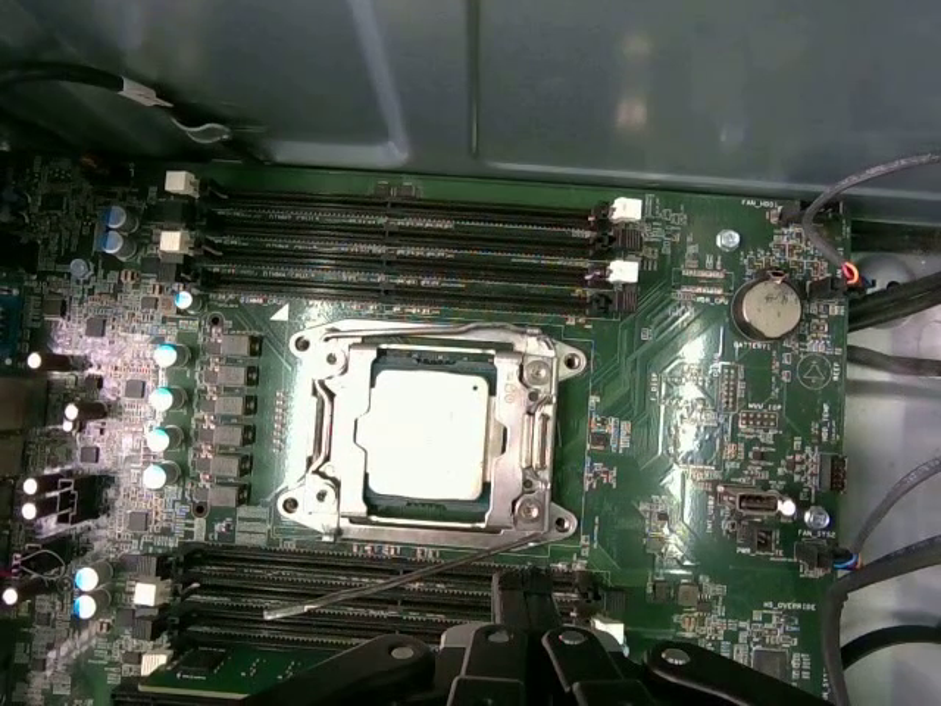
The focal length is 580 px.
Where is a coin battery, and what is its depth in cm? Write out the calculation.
Pixel: (768, 309)
Edge pixels: (736, 324), (798, 293)
Span in pixels = √((798 − 736)² + (324 − 293)²) = 69 px
Real span ≈ 2.3 cm
Depth = focal length × real span / span in pixels = 580 × 2.3 / 69 = 19.3 cm
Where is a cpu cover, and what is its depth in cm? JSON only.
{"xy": [528, 443], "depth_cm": 19.4}
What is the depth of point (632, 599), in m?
0.199
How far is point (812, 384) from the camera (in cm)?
20.1
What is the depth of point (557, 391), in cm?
19.8
